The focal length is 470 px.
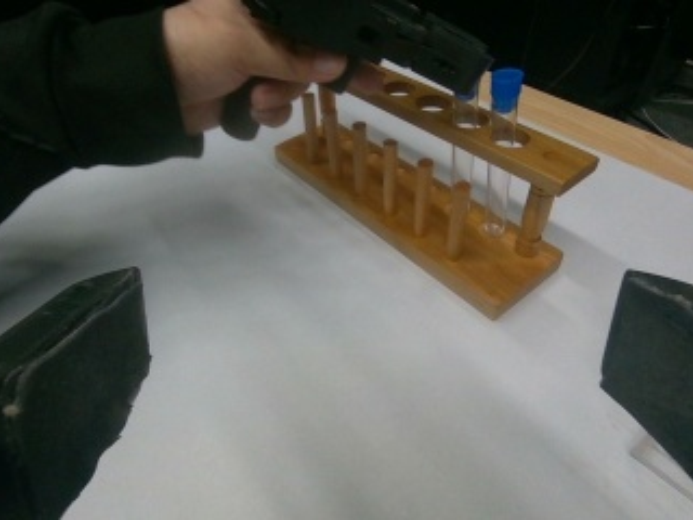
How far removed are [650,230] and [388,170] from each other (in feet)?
0.635

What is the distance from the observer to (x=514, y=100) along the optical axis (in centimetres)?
25.7

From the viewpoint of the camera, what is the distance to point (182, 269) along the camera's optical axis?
33.1 cm

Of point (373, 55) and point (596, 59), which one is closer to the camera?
point (373, 55)

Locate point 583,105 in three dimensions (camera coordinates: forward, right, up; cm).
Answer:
(151.4, 74.8, 49.0)

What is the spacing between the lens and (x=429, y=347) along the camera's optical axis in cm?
27.7

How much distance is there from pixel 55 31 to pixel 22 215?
8.38 inches

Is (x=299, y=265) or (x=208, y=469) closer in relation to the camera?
(x=208, y=469)

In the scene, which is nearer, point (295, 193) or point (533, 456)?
point (533, 456)

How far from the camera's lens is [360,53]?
219mm

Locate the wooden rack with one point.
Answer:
(432, 196)

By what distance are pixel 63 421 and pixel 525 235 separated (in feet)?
0.915

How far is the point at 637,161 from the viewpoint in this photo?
1.424 feet

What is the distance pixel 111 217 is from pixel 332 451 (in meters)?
0.268

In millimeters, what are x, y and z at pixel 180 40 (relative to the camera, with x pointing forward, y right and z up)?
(237, -85, 113)

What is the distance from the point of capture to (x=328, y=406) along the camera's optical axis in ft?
0.827

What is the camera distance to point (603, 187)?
1.239 ft

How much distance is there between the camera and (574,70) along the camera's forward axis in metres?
1.411
